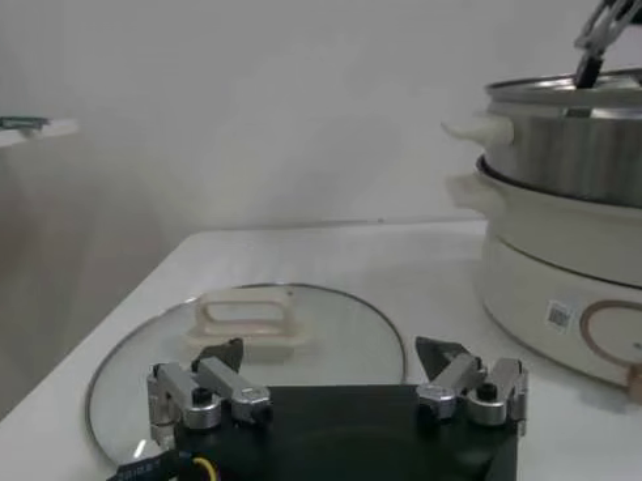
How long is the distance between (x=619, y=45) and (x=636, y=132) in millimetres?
450

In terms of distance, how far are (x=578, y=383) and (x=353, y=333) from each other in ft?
0.633

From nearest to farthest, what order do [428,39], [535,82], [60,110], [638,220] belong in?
[638,220] < [535,82] < [428,39] < [60,110]

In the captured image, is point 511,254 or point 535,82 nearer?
point 511,254

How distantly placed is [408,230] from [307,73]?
0.286m

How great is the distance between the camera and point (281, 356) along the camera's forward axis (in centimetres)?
40.2

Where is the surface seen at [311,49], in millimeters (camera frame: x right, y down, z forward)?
(-14, -283, 637)

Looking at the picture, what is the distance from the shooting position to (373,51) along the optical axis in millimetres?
630

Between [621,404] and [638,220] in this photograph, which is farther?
[621,404]

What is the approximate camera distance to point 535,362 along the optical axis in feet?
1.218

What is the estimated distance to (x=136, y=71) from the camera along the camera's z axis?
2.193 feet

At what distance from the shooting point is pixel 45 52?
669mm

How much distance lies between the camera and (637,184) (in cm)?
27.1

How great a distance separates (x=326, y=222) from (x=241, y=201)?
0.490ft

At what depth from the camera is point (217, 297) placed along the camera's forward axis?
38.5 cm

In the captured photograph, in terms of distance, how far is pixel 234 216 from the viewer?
742 millimetres

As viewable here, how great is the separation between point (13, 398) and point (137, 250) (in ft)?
1.693

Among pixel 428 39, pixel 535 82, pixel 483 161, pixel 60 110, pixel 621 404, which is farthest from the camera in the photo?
pixel 60 110

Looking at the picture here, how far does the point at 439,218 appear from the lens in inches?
28.09

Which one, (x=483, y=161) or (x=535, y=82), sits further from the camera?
(x=535, y=82)

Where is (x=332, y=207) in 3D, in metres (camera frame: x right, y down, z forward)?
(0.019, -0.056, 0.723)

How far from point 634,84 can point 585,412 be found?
342mm

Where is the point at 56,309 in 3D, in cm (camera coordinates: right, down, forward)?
(-53.0, 13.7, 83.8)
